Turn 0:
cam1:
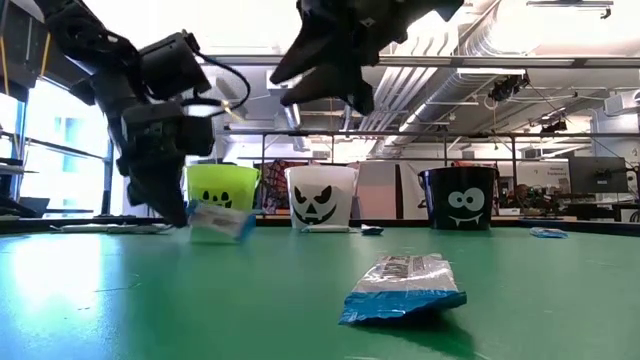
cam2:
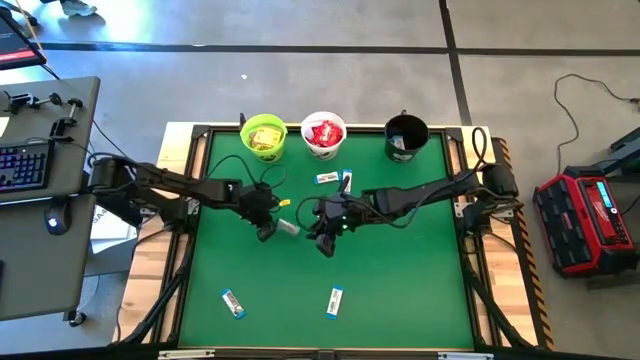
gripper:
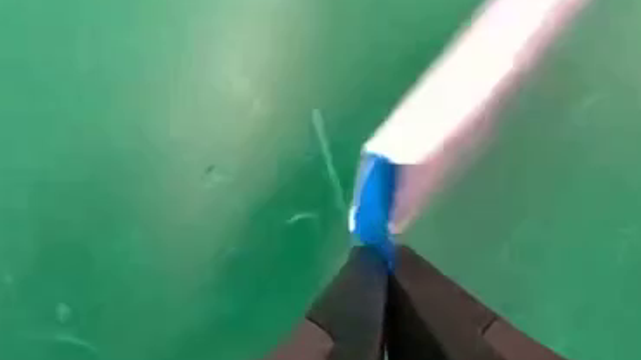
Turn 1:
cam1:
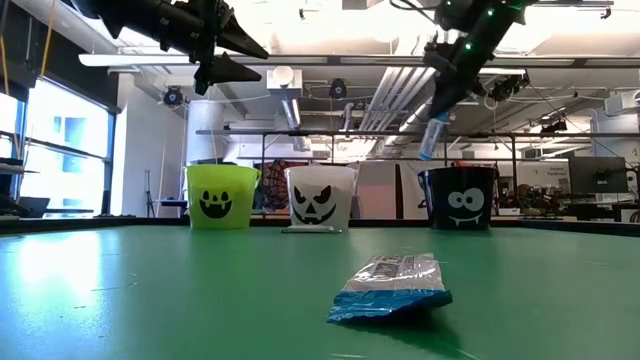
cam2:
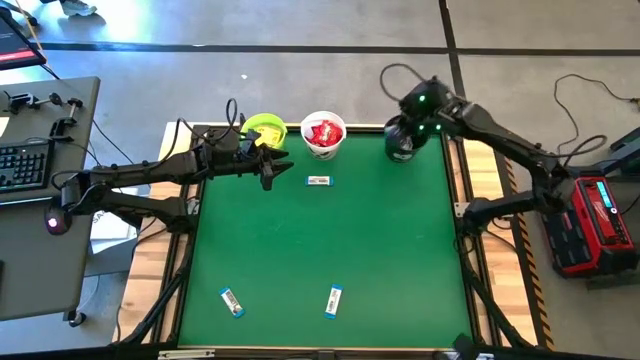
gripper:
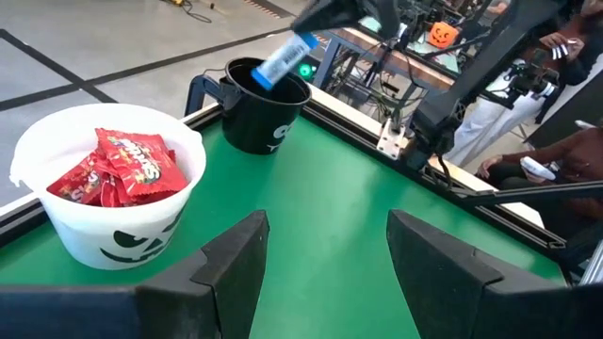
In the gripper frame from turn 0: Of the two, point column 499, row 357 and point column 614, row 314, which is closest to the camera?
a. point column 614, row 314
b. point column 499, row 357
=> b. point column 499, row 357
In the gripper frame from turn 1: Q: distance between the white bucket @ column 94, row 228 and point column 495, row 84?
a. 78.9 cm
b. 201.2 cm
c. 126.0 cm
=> b. 201.2 cm
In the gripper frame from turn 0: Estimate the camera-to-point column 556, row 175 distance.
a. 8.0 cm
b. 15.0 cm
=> b. 15.0 cm
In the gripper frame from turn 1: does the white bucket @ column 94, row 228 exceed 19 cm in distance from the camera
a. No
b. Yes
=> b. Yes
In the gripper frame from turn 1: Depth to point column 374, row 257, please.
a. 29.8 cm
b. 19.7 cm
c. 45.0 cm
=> c. 45.0 cm
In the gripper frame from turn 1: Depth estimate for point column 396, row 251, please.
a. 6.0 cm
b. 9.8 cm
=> b. 9.8 cm
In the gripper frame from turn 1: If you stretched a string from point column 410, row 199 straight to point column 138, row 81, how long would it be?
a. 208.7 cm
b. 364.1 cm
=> a. 208.7 cm
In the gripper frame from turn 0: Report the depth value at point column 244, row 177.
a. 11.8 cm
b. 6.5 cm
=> a. 11.8 cm
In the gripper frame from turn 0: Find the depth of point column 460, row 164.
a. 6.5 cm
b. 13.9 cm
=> b. 13.9 cm
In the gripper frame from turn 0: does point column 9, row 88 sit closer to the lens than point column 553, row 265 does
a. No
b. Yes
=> b. Yes
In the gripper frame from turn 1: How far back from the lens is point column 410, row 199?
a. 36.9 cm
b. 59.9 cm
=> b. 59.9 cm
